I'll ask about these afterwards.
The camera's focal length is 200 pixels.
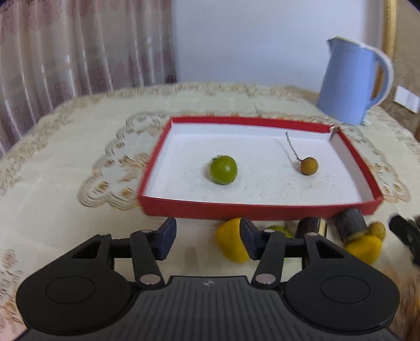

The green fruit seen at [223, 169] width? 0.036 meters
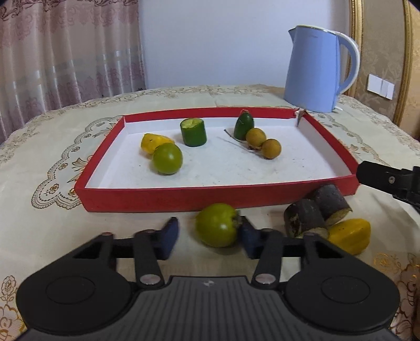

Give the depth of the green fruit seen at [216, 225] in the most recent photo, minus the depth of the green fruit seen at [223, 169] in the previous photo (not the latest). -0.103 meters
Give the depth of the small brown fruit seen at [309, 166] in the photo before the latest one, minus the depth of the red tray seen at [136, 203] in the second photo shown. 0.086 meters
